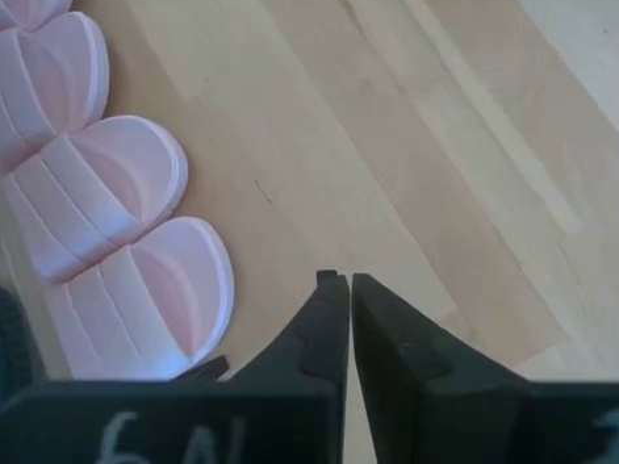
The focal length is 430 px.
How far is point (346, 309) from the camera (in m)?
0.091
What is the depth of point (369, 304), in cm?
8.7
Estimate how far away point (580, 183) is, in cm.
27.0
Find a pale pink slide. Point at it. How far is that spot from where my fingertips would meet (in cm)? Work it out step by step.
Where the fingertips would meet: pixel (353, 297), depth ≈ 10.9 cm
Pale pink slide: pixel (139, 310), depth ≈ 28.3 cm
Forward = object depth - fingertip depth = 28.3 - 10.9 = 17.4 cm
Right of the fingertips ≈ -12.6 cm
Down from the fingertips ≈ 3.9 cm
Straight-line distance = sqrt(forward^2 + right^2 + down^2) = sqrt(17.4^2 + (-12.6)^2 + 3.9^2) = 21.8 cm
